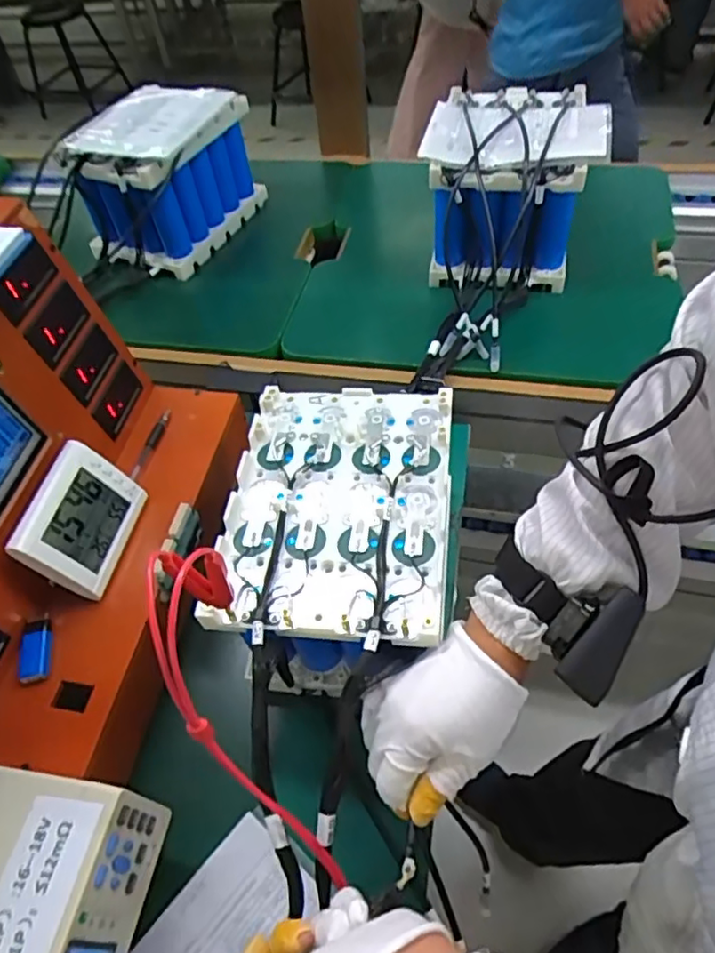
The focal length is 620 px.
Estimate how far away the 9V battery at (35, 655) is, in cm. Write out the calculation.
Edges: (36, 620), (33, 683)
Physical size ≈ 5.3 cm
Apparent size = √((36 - 33)² + (683 - 620)²) = 63 px
Distance from the camera = focal length × physical size / apparent size = 620 × 5.3 / 63 = 52.2 cm
